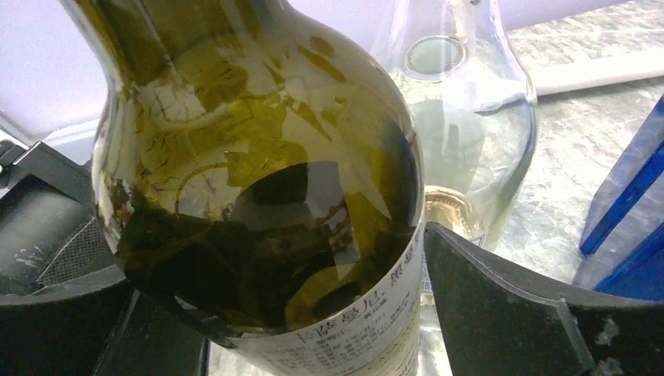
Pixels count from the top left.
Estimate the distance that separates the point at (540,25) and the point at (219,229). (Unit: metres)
0.496
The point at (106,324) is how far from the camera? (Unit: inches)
2.8
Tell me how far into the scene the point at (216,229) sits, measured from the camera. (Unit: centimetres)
6.3
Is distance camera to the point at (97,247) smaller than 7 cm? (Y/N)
N
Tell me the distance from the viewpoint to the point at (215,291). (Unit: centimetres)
6.6
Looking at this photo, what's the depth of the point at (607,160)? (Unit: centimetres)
28.0
